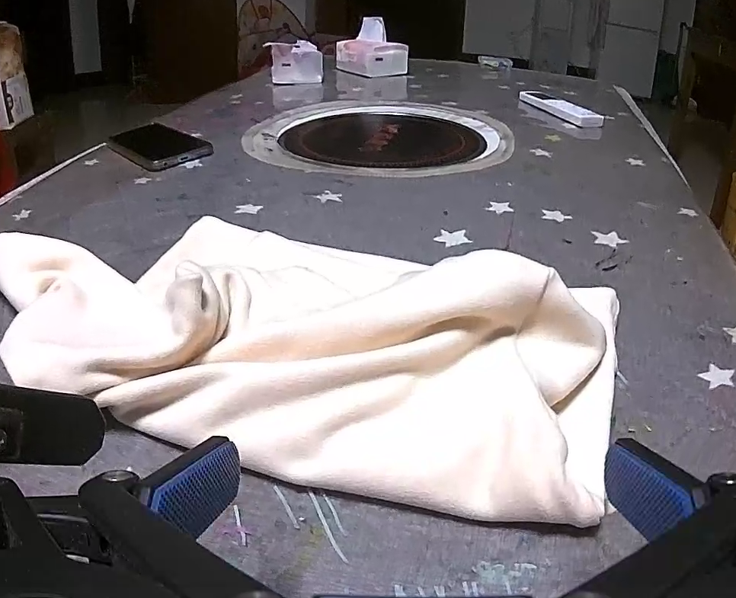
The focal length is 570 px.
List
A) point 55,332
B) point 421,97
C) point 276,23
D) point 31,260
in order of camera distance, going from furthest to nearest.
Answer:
point 276,23
point 421,97
point 31,260
point 55,332

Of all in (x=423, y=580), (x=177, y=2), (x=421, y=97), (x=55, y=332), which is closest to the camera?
(x=423, y=580)

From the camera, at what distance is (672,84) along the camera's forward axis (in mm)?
4008

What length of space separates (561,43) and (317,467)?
503.7 cm

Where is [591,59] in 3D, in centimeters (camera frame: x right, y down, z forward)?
(186.9, -206.0, 426.0)

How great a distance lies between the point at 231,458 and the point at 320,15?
4749 mm

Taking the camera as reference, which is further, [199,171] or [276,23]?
[276,23]

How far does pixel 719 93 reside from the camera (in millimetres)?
3610

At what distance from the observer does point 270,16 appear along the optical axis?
13.102ft

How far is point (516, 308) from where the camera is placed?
0.256m

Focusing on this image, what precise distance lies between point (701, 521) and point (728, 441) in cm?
21.2

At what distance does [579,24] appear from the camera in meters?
4.246

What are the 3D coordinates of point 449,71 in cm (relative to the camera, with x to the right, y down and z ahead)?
(15.1, -43.9, 102.2)

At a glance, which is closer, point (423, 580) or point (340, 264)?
point (423, 580)

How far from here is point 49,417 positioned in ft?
0.412

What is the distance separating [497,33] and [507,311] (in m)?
5.028

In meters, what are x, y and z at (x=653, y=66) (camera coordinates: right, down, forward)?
(2.314, -1.942, 3.967)

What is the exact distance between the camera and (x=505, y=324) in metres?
0.259

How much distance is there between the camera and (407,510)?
0.213m

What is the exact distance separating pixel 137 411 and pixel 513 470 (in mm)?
165

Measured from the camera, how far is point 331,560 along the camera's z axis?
19.3 centimetres

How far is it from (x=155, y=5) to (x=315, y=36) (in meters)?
1.252

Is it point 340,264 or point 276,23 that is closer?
point 340,264
